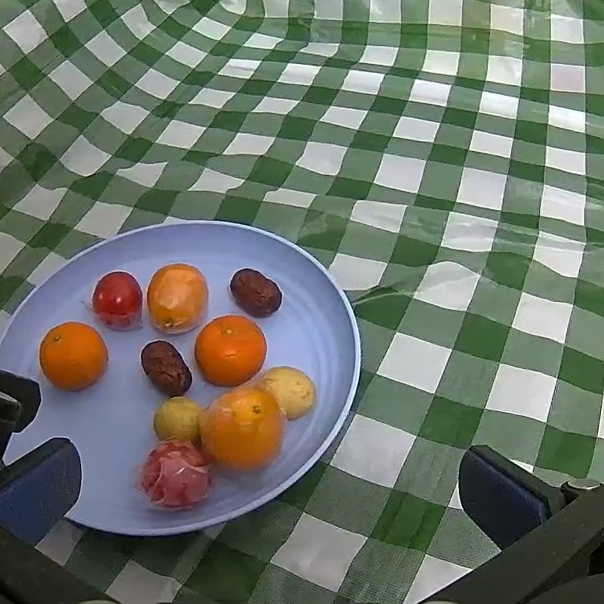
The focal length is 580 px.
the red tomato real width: 0.031 m
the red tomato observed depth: 0.328 m
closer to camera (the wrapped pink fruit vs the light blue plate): the wrapped pink fruit
